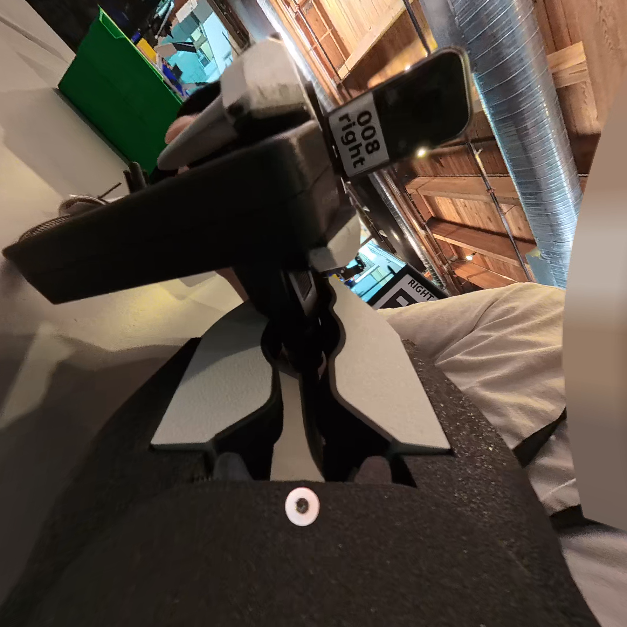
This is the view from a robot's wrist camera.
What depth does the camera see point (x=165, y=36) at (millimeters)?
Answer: 3963 millimeters
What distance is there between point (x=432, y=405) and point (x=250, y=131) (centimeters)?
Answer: 8.0 centimeters
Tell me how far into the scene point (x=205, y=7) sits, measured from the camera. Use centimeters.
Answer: 476.1 centimeters
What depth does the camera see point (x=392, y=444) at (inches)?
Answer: 2.5 inches
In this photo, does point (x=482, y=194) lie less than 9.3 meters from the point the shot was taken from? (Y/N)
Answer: Y
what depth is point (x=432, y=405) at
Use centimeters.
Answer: 7.4 centimeters
